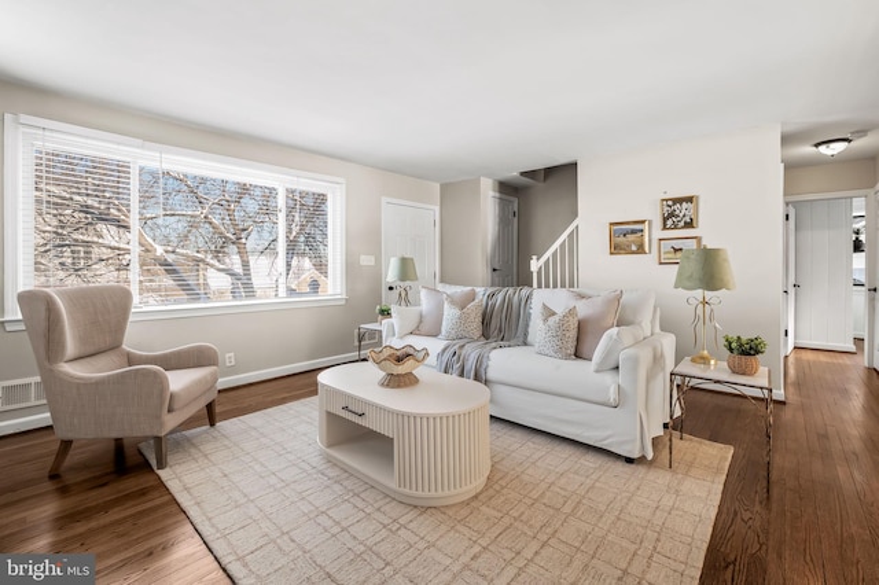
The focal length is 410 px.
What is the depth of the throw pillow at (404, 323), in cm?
381.6
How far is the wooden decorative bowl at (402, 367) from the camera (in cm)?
230.7
